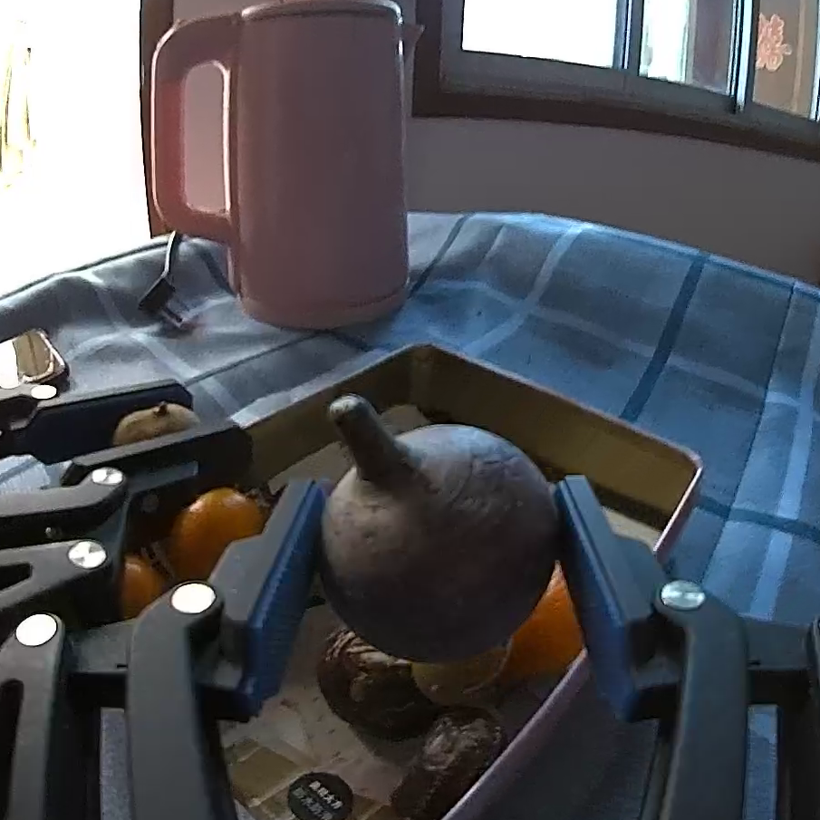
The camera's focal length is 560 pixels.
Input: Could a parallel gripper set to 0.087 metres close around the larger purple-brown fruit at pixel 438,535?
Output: Yes.
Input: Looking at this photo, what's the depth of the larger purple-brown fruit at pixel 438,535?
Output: ~0.089 metres.
